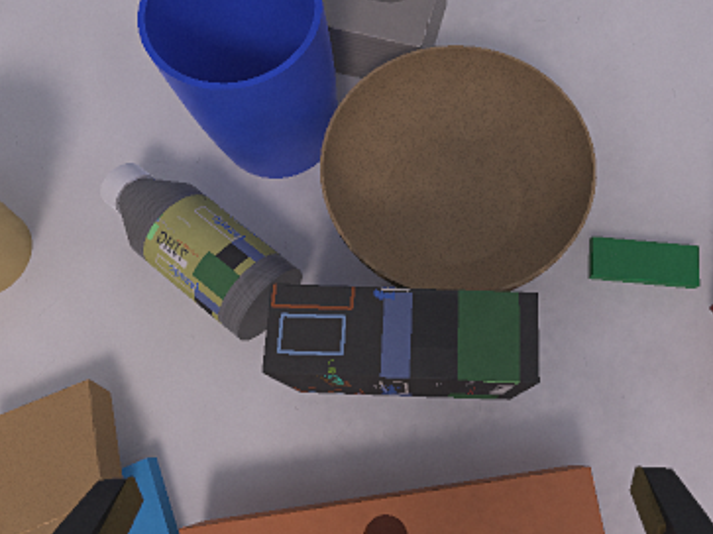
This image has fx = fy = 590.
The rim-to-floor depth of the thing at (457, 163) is 4.9cm.
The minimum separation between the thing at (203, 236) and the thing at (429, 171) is 3.2cm.
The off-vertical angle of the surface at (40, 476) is 74°.
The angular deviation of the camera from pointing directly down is 19°.
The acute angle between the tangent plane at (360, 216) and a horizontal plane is 43°.
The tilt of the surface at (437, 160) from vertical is 90°.
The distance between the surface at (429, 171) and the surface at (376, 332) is 15.3cm.
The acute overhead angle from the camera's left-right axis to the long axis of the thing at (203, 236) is 40°.
